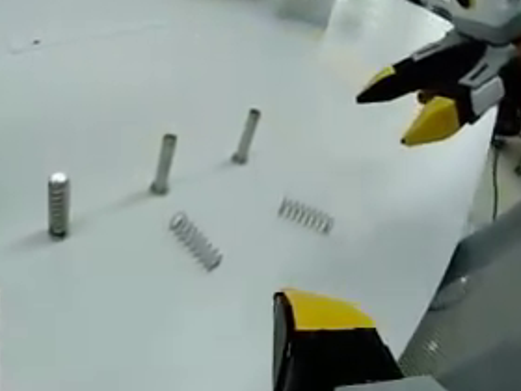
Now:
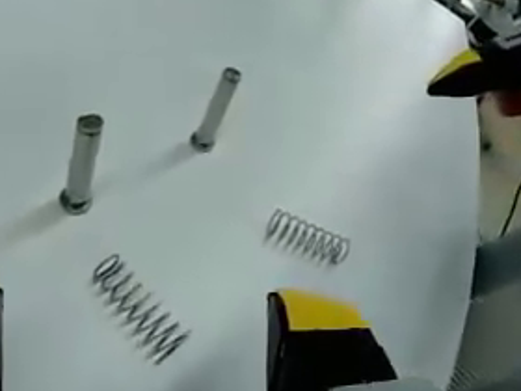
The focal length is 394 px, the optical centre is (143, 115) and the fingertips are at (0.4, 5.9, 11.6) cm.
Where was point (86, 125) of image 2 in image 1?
[168, 141]
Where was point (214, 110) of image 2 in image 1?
[245, 138]
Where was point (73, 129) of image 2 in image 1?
[159, 144]
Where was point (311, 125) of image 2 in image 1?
[325, 148]
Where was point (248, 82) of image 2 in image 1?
[279, 120]
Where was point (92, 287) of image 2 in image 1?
[168, 232]
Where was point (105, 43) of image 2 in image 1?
[178, 95]
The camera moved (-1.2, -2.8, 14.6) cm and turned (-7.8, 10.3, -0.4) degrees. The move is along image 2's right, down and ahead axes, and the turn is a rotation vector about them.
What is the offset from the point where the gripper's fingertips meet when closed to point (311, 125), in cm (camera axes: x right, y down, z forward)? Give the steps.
Same point in image 1: (325, 148)
Lens distortion: too large to triangulate
Depth ≈ 31.5 cm
Right of the camera ≈ 14.4 cm
Down from the camera ≈ 0.9 cm
From the fingertips = (right, down, depth) - fingertips = (14.4, 0.9, 31.5) - (0.4, 5.9, 11.6) = (14.0, -5.0, 19.9) cm
Between the fingers? no
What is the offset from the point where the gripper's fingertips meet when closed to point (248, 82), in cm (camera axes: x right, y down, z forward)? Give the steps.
Same point in image 1: (279, 120)
Lens distortion: too large to triangulate
Depth ≈ 34.1 cm
Right of the camera ≈ 9.4 cm
Down from the camera ≈ -2.9 cm
From the fingertips = (right, down, depth) - fingertips = (9.4, -2.9, 34.1) - (0.4, 5.9, 11.6) = (9.0, -8.8, 22.5) cm
Between the fingers? no
